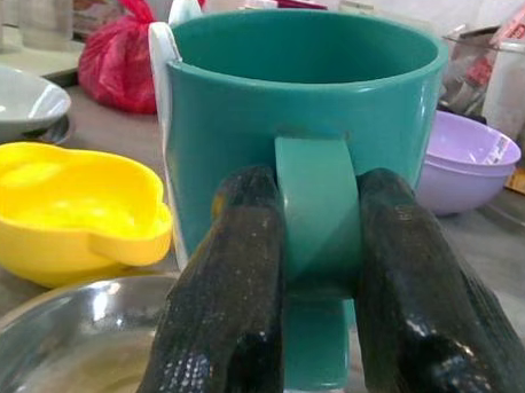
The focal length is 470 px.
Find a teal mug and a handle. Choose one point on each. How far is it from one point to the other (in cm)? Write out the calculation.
Teal mug: pixel (319, 96), depth ≈ 9.4 cm
Handle: pixel (316, 180), depth ≈ 8.6 cm
Difference in the image plane ≈ 1.6 cm
Depth difference = 9.4 − 8.6 = 0.8 cm
Straight-line distance = √(difference in the image plane² + depth difference²) = √(1.6² + 0.8²) = 1.8 cm
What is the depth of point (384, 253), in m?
0.067
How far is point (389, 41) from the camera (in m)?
0.157
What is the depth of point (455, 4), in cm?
67.5
